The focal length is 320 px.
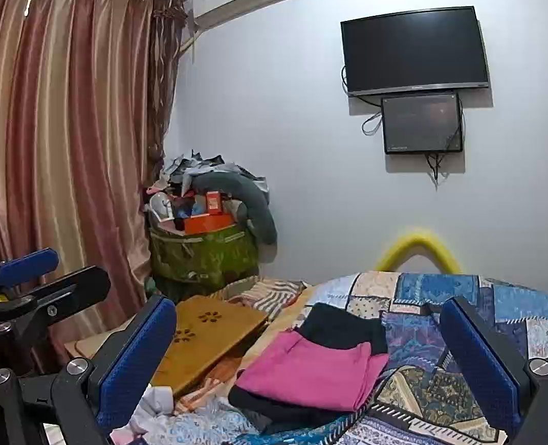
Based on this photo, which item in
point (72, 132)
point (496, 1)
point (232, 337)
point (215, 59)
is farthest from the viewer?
point (215, 59)

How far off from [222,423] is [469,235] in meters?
1.438

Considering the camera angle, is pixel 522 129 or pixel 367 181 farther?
pixel 367 181

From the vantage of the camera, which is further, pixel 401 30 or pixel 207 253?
pixel 207 253

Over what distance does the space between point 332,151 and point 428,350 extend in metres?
1.295

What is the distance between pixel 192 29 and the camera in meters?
2.093

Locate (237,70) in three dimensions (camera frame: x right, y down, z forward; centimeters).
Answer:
(-26.6, -101.3, 194.2)

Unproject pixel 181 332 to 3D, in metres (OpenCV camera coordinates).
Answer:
(-0.289, 0.336, 0.902)

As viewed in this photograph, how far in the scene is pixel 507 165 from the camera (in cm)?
121.2

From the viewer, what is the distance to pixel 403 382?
0.491 m

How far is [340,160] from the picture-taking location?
1696 millimetres

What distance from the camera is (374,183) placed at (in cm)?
161.7

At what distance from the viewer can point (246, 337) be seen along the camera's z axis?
890 millimetres

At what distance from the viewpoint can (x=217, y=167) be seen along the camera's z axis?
6.420 feet

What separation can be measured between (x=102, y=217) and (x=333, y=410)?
1690 mm

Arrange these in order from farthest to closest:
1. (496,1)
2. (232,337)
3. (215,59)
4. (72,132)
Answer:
(215,59)
(72,132)
(496,1)
(232,337)

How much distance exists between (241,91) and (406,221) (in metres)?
1.318

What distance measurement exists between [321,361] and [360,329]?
0.152 meters

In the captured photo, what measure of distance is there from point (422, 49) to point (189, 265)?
67.79 inches

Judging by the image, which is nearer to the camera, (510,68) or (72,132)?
(510,68)

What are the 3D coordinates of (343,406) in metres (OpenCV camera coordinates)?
(0.099, 0.285, 0.417)

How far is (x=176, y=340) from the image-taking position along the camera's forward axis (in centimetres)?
86.3

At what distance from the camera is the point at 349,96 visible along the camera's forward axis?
1.588 metres
